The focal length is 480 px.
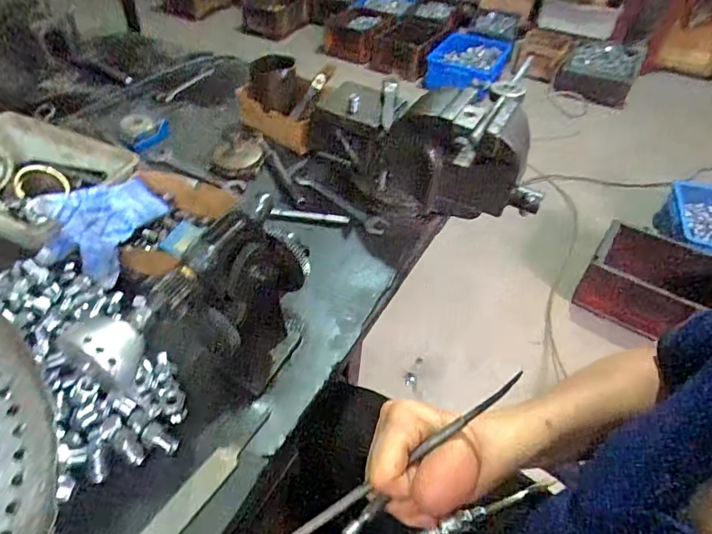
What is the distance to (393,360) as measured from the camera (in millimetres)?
1199

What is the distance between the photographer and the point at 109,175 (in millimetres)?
646

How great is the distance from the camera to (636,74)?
2412 mm

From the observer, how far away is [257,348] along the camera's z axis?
1.600 ft

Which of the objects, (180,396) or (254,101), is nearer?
(180,396)

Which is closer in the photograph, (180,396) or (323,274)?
(180,396)

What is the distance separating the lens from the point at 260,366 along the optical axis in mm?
481

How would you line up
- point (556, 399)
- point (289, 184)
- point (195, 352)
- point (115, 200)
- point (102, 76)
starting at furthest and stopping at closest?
point (102, 76) > point (289, 184) > point (115, 200) > point (195, 352) > point (556, 399)

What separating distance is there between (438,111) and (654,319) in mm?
1073

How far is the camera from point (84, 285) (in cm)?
52.6

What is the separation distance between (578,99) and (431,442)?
2.267 meters

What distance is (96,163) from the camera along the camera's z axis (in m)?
0.641

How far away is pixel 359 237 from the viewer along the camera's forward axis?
650mm

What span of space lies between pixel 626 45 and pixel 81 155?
2.661 metres

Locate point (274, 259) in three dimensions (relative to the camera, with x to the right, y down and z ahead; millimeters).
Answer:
(-73, -7, 420)

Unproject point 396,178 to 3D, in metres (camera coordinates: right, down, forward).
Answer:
(0.055, -0.123, 0.662)

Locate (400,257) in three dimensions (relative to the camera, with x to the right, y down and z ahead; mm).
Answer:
(59, -13, 641)

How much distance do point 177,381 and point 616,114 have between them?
2.587 metres

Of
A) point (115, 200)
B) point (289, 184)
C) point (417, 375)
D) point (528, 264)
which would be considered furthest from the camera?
point (528, 264)

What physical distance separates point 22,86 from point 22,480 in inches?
33.43

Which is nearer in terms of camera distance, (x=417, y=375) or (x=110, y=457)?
(x=110, y=457)

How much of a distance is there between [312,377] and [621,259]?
1.225m

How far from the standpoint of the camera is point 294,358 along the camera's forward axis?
496mm
